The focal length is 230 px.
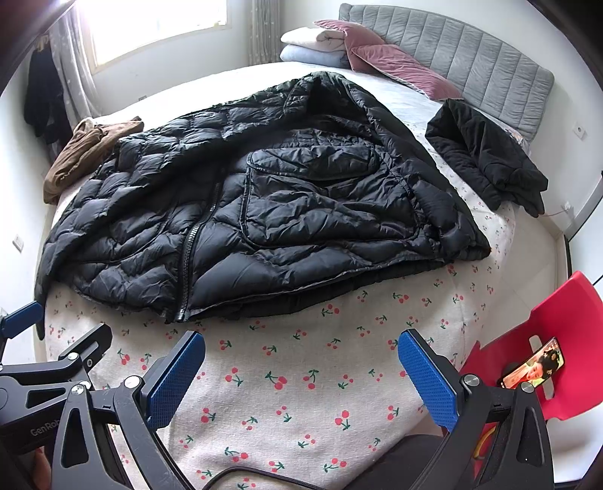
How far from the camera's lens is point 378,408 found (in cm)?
16.8

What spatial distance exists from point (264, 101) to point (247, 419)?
1.781 feet

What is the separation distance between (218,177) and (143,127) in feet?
1.68

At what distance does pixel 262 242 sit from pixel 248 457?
7.78 inches

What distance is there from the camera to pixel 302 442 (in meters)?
0.15

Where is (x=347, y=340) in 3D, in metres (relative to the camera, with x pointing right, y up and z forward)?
(0.042, -0.073, 0.207)

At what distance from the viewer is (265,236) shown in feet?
0.74

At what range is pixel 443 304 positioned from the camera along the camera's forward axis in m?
0.23

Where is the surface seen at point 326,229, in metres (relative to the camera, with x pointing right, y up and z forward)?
(0.024, 0.032, 0.225)

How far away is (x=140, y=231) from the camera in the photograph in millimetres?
233

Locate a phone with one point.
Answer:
[531, 366]

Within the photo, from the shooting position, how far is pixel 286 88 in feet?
1.43

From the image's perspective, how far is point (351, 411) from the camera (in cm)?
16.6

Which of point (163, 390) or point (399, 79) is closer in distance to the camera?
point (163, 390)

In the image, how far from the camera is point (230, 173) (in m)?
0.31

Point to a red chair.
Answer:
(565, 324)

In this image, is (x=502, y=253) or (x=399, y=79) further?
(x=399, y=79)

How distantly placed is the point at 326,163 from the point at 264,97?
289 mm

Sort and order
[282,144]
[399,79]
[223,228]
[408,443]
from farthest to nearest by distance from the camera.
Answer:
[399,79] → [282,144] → [223,228] → [408,443]
